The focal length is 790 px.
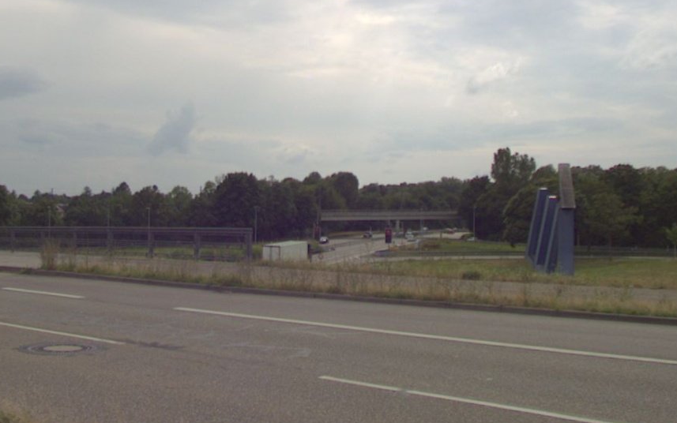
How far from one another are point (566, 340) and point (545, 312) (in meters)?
3.30

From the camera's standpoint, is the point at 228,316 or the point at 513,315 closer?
the point at 228,316

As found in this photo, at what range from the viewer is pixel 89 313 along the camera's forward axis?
44.9ft

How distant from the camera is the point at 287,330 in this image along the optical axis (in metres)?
12.2

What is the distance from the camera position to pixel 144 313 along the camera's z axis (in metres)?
14.1

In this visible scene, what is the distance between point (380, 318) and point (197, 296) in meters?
5.79

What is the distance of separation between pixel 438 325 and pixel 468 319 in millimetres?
1302

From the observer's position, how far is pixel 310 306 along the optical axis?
53.0ft

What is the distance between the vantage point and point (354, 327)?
42.4 ft

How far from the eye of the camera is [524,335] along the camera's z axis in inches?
481

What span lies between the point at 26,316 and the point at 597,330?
9541 millimetres

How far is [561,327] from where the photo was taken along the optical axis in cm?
1352

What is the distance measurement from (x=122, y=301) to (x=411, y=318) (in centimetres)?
631

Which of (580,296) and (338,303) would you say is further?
(338,303)

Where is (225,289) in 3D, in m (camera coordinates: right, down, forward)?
(-2.72, 1.80, 18.66)

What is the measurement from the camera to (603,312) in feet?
48.6

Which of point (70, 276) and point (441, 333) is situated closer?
point (441, 333)

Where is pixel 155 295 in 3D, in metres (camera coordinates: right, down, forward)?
(-4.28, 1.90, 17.97)

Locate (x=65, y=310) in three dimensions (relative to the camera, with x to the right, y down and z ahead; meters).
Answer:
(-5.08, 1.79, 14.12)

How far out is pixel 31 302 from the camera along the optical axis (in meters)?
15.6

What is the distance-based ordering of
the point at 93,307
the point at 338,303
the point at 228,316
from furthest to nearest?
the point at 338,303 → the point at 93,307 → the point at 228,316

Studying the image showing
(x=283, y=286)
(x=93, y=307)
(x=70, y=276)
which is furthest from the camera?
(x=70, y=276)

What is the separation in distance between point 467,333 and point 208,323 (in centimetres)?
405
